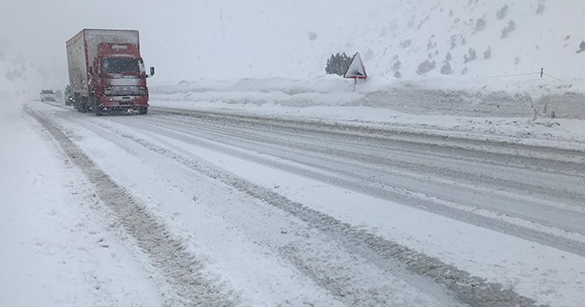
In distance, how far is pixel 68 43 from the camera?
80.9 feet

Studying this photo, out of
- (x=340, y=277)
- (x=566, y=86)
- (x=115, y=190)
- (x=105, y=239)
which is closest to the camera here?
(x=340, y=277)

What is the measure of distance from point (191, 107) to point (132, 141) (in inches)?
530

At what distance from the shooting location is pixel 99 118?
17219 millimetres

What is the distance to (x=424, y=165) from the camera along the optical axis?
21.6ft

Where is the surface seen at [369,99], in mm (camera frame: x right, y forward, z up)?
(3228, 17234, 2273)

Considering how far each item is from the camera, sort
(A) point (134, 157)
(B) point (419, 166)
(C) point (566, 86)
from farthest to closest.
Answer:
1. (C) point (566, 86)
2. (A) point (134, 157)
3. (B) point (419, 166)

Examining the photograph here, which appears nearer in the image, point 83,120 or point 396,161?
point 396,161

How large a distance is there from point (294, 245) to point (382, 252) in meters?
0.75

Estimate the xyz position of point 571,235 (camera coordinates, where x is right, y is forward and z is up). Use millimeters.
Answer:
(2494, 3684, -731)

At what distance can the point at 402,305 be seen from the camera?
268 centimetres

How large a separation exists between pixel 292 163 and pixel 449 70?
153 ft

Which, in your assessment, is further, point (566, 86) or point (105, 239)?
point (566, 86)

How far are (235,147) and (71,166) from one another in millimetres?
3057

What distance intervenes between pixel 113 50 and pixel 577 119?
1809cm

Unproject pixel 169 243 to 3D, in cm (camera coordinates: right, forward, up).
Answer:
(-111, 371, -81)

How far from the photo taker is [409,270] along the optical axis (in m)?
3.14

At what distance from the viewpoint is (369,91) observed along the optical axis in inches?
687

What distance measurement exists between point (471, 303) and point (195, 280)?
1915 millimetres

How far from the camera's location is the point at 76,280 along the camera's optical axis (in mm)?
2996

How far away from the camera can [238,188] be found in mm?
5434

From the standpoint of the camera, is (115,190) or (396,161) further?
(396,161)

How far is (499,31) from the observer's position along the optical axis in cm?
5516
